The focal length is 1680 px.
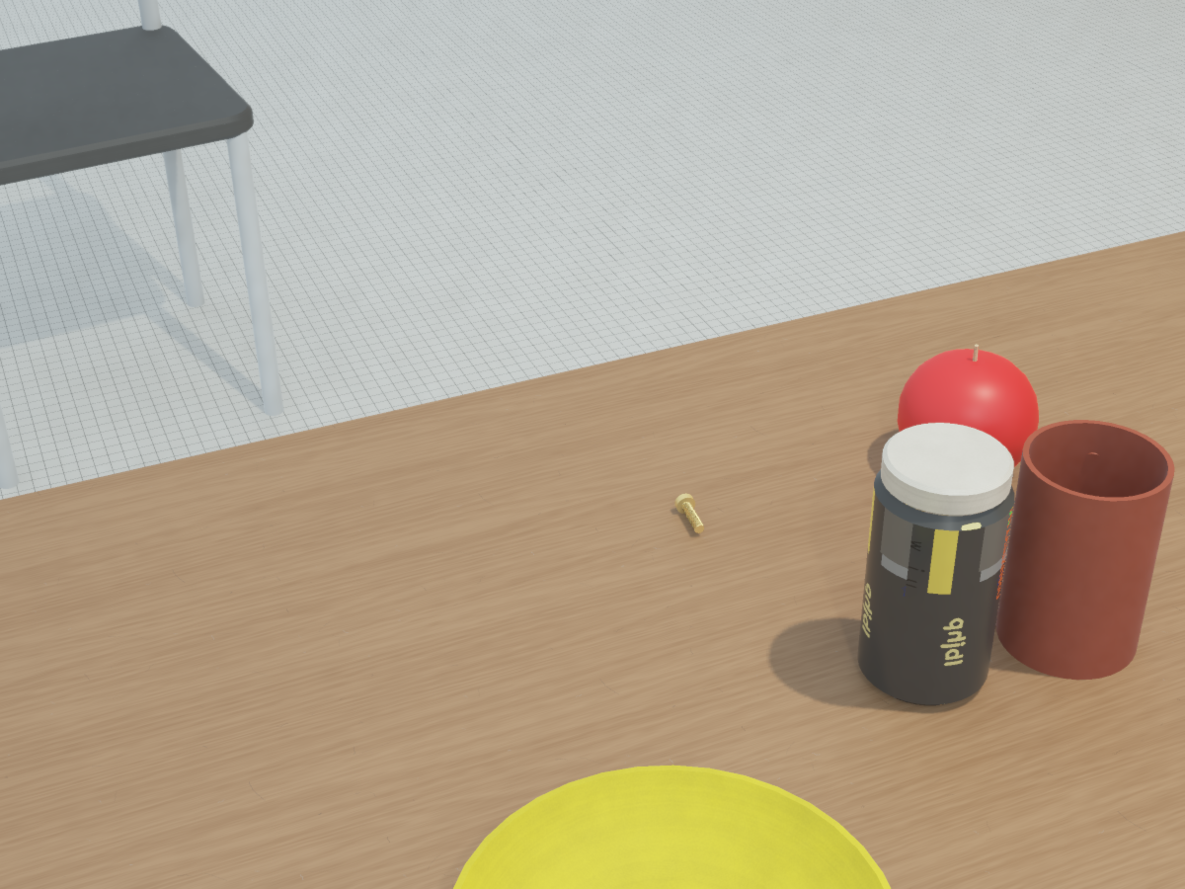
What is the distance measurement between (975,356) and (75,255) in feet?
7.255

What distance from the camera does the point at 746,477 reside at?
3.335ft

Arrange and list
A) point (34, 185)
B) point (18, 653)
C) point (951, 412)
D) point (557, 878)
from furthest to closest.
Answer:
point (34, 185), point (951, 412), point (18, 653), point (557, 878)

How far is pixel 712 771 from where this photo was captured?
75.6cm

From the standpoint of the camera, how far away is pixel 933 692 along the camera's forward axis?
2.726ft

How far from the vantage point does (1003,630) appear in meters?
0.878

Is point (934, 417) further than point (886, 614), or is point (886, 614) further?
point (934, 417)

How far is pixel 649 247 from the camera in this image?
2.870 meters

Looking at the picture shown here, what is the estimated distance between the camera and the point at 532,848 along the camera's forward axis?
2.410 feet

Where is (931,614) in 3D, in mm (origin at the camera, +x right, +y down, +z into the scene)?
(163, 82, 805)

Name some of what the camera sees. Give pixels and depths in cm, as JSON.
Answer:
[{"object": "mug", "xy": [1082, 547], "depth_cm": 81.5}, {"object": "bolt", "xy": [687, 509], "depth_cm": 97.5}]

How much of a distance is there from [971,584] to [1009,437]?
193mm

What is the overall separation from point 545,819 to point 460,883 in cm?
5.5

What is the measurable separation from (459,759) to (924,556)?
0.801 feet

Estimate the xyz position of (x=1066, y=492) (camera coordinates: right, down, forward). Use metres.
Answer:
(0.227, 0.023, 0.804)

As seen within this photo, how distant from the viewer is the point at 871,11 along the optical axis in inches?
152.75

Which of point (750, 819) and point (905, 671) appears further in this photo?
point (905, 671)

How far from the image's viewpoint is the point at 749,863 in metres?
0.741
